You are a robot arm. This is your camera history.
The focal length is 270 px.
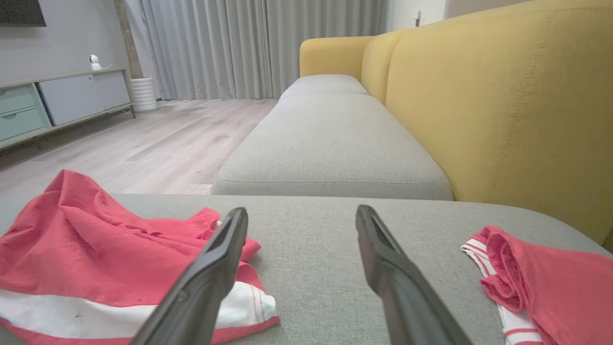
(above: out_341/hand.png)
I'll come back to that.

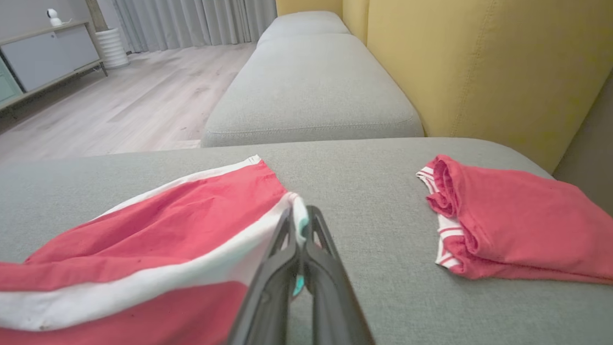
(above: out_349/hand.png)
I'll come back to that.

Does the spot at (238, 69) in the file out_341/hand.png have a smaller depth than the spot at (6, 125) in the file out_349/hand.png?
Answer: no
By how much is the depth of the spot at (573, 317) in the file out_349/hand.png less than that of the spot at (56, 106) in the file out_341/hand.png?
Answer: 173.0 centimeters
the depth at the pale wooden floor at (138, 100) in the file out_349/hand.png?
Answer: around 196.5 centimeters
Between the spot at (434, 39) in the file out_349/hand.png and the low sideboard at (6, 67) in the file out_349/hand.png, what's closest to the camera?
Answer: the spot at (434, 39) in the file out_349/hand.png
